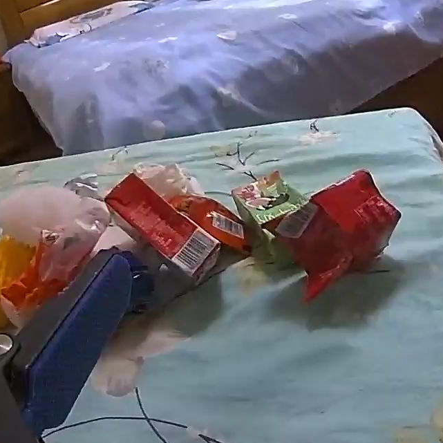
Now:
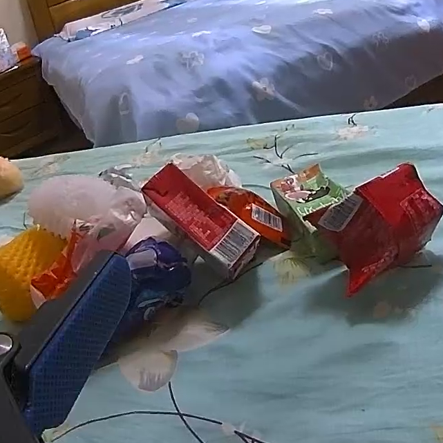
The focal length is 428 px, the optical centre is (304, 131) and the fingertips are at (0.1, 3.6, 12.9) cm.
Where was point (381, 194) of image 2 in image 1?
[336, 201]
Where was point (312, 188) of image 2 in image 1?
[272, 195]
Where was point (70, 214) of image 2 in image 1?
[36, 224]
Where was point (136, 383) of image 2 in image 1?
[104, 389]
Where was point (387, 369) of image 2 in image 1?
[346, 373]
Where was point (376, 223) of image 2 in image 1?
[332, 230]
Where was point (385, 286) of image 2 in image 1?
[344, 291]
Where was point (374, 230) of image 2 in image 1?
[331, 236]
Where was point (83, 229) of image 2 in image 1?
[50, 239]
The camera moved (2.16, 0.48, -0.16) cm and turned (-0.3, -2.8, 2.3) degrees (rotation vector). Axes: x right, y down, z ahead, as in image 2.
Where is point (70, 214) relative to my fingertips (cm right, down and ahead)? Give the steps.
In image 1: (36, 224)
Lens distortion: too large to triangulate
Estimated depth ≈ 29.2 cm
Right of the camera ≈ -18.2 cm
Down from the camera ≈ 6.4 cm
From the fingertips = (right, down, depth) - fingertips = (-18.2, 6.4, 29.2) - (0.1, 3.6, 12.9) = (-18.3, 2.8, 16.3) cm
Would the fingertips close on that exact spot? no
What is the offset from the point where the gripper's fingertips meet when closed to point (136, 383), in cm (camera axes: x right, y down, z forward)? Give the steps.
In image 1: (104, 389)
Lens distortion: too large to triangulate
Estimated depth ≈ 22.2 cm
Right of the camera ≈ -10.7 cm
Down from the camera ≈ 16.0 cm
From the fingertips = (right, down, depth) - fingertips = (-10.7, 16.0, 22.2) - (0.1, 3.6, 12.9) = (-10.8, 12.4, 9.3) cm
Would the fingertips close on that exact spot? no
